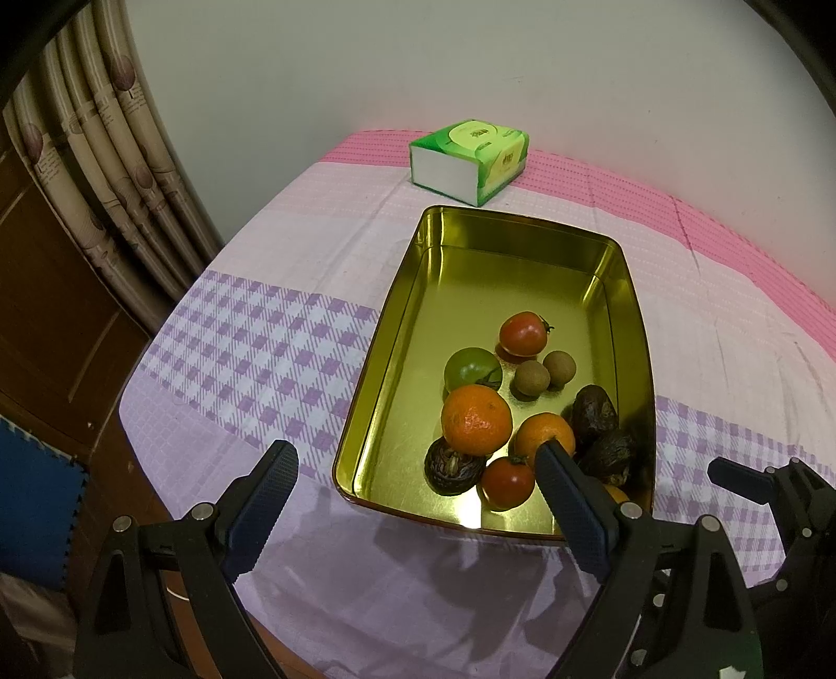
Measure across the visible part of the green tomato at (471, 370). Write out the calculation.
Physical size ≈ 3.7 cm
Edges: (443, 374), (501, 366)
Size in pixels = √((501 - 443)² + (374 - 366)²) = 59 px
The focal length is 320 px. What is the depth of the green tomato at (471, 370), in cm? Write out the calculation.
Depth = focal length × physical size / size in pixels = 320 × 3.7 / 59 = 20.1 cm
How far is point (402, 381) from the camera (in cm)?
22.7
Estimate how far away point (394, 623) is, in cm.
14.3
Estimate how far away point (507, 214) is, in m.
0.25
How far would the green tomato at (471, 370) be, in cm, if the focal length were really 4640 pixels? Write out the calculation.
Depth = focal length × physical size / size in pixels = 4640 × 3.7 / 59 = 291.0 cm
